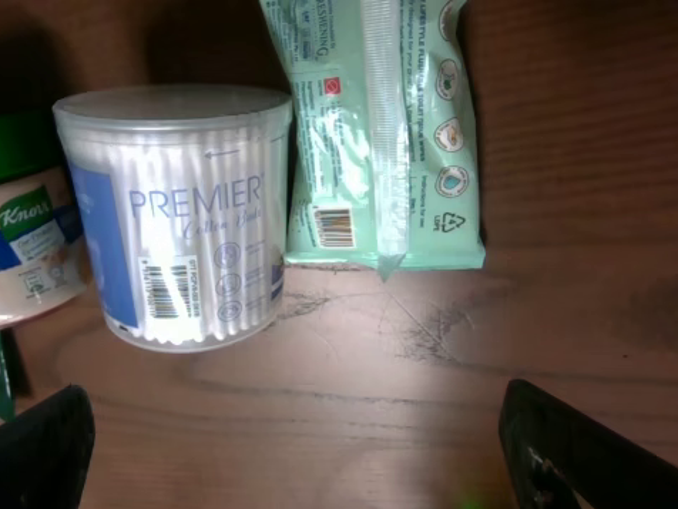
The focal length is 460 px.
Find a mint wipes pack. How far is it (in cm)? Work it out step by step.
Location: (372, 207)
Endpoints: (298, 139), (474, 125)
Apparent span = √((474 - 298)² + (139 - 125)²) = 177 px
True span ≈ 6.4 cm
Depth = focal length × true span / apparent span = 460 × 6.4 / 177 = 16.6 cm
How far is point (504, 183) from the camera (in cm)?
18.7
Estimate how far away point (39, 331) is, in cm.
28.3
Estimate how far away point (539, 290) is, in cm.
20.3
